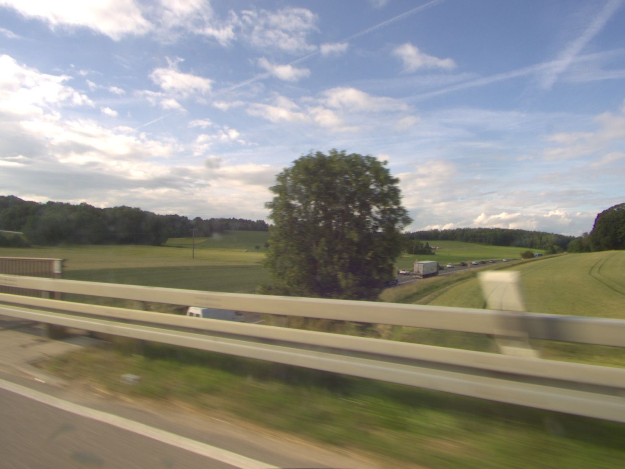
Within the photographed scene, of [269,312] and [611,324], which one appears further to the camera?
[611,324]

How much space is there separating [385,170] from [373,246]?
5375 millimetres

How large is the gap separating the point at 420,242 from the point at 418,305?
90.8 ft

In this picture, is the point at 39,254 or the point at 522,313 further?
the point at 522,313

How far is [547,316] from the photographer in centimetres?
3709

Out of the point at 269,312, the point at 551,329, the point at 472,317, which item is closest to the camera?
the point at 269,312

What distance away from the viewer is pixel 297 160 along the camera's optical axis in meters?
24.5

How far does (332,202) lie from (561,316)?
26265 mm

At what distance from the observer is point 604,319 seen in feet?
112

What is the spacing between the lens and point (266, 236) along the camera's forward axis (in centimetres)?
2472

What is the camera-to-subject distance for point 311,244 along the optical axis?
25.8 m

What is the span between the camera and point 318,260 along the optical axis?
25.0m

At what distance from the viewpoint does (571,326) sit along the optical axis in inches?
1279

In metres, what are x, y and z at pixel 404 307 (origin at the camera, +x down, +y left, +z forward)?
(8.84, -11.54, 48.42)

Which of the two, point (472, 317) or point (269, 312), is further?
point (472, 317)

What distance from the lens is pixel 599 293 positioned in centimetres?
5139

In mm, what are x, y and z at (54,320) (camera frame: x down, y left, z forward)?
(1204, 3768, 5531)

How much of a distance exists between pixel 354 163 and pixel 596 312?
30462 mm

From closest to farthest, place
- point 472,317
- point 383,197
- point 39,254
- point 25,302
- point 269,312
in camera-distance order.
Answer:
point 25,302, point 39,254, point 383,197, point 269,312, point 472,317

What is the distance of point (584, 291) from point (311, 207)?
4987cm

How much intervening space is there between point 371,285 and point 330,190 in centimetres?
676

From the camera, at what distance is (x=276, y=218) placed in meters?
26.1

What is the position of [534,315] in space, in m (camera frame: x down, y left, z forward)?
(7.64, -21.80, 37.82)
